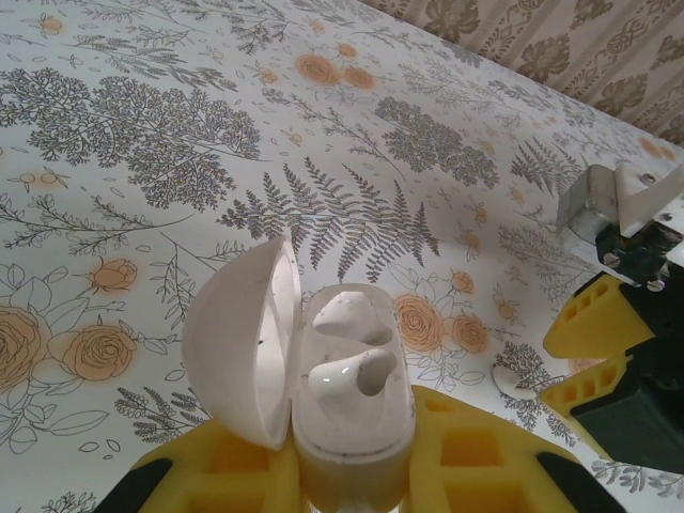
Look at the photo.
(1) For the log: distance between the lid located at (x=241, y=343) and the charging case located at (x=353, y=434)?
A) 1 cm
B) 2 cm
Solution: B)
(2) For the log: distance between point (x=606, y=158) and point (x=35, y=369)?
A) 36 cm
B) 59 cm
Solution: B)
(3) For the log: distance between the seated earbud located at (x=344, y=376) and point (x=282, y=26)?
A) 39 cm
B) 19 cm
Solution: A)
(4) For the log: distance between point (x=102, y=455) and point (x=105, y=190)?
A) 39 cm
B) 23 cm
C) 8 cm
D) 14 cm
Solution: D)
